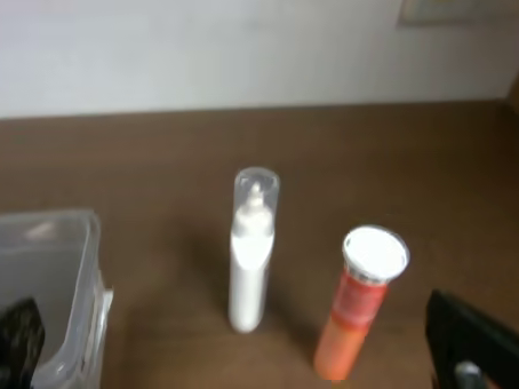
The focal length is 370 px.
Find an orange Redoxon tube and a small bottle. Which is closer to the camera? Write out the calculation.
Orange Redoxon tube: at (375, 249), depth ≈ 20.3 cm
Small bottle: at (256, 182), depth ≈ 25.1 cm
Comparison: 20.3 < 25.1
Answer: orange Redoxon tube
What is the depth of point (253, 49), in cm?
57.8
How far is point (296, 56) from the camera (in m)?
0.59
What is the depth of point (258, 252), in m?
0.26
